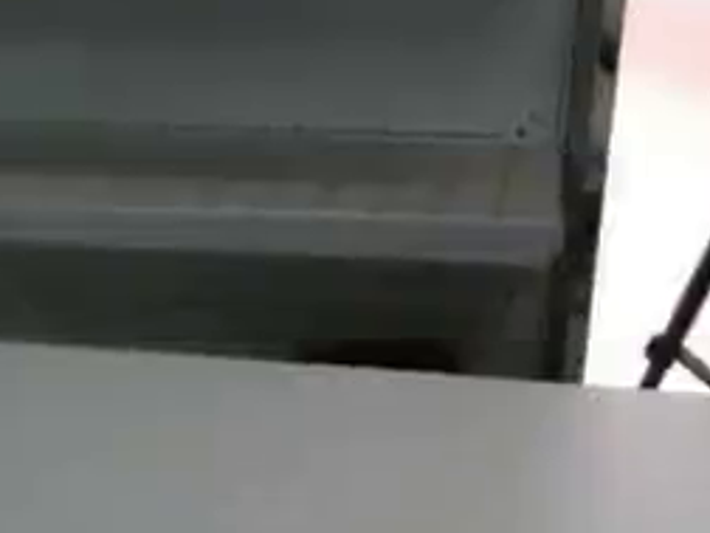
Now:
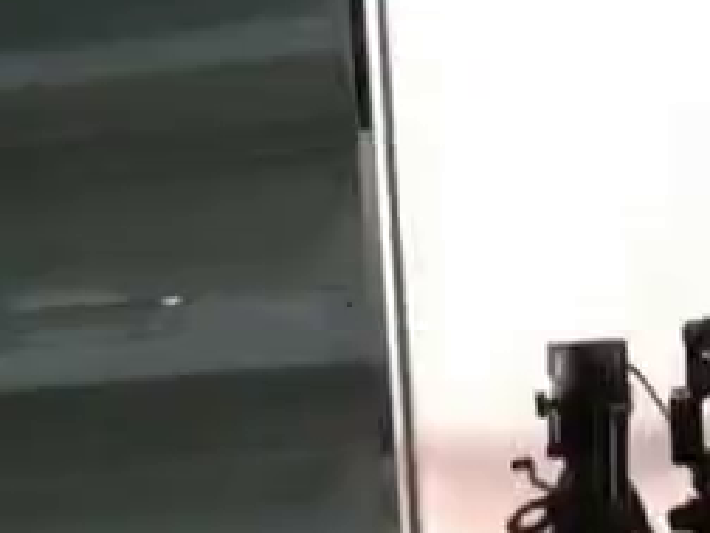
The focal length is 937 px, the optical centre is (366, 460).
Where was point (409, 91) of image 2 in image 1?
out of view
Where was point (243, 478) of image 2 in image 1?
[382, 2]
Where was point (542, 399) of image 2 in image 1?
out of view
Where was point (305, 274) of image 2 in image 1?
out of view
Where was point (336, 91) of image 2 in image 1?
out of view
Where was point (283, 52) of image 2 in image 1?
out of view
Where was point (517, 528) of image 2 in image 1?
out of view
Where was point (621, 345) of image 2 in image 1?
out of view
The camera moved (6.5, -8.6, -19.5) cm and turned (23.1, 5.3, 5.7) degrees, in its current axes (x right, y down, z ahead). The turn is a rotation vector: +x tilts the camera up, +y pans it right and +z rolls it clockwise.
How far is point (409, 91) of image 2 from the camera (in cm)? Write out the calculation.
In image 1: out of view, so can't triangulate
Depth ~ 150.1 cm
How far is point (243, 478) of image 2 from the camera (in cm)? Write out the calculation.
In image 1: (382, 2)
Lens distortion: small
With the camera's turn undone = (382, 2) rotated by (-23.1, -5.3, -5.7) degrees = (274, 415)
Disparity in y = 415 - 478 = -63 px
Pixels from centre = 415 - 460 = -45 px
Depth = (focal length * move down - pixels from centre * move ahead) / disparity = (937 * (-8.6) - (-45) * (-19.5)) / (-63) = (-8058.2 - 877.5) / (-63) = -8935.7 / (-63) = 141.8 cm
